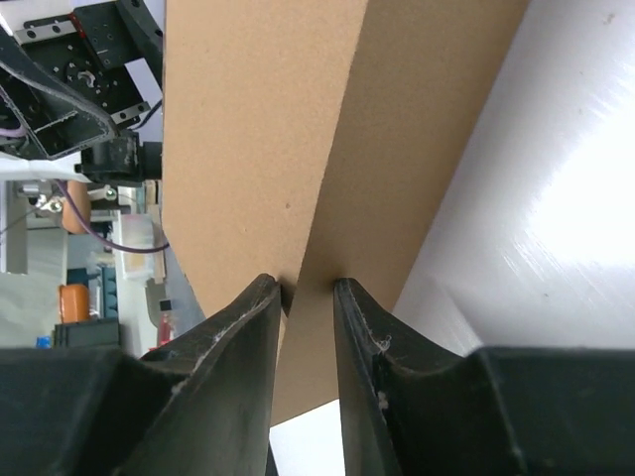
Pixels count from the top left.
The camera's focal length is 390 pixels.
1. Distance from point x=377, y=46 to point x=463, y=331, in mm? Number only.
107
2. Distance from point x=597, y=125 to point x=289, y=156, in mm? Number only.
91
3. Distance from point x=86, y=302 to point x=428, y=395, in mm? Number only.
2962
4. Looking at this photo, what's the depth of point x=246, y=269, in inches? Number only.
7.0
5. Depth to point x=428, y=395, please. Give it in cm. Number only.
3.8
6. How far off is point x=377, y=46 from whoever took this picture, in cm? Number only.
10.3
